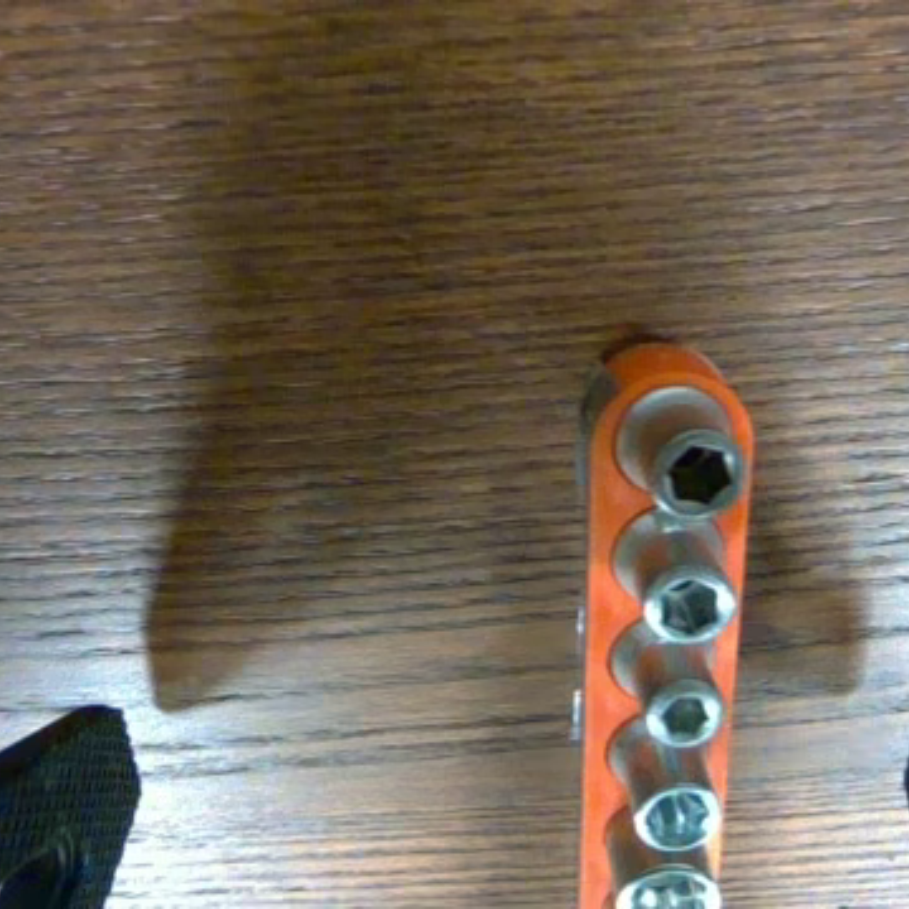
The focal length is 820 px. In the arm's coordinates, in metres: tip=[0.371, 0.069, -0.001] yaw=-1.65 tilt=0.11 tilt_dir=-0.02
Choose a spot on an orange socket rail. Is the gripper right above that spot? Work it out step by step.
Orange socket rail: pixel (602, 604)
Where the gripper would land: (520, 697)
Offset right in the picture ≈ 0.008 m
Offset up in the picture ≈ 0.021 m
Picture right, in the arm's axes = (cos(yaw), sin(yaw)) = (cos(-1.65), sin(-1.65)) = (-0.079, -0.997)
Picture up, in the arm's axes = (-sin(yaw), cos(yaw)) = (0.997, -0.079)
Move = offset right × picture right + offset up × picture up = 0.008 × (-0.079, -0.997) + 0.021 × (0.997, -0.079) = (0.020, -0.010) m
Target = tip + move = (0.371, 0.069) + (0.020, -0.010) = (0.391, 0.059) m
Length of the move = √(0.020² + (-0.010)²) = 0.022 m
Lined up (within 0.02 m)? 0.022 ≥ 0.02, so no
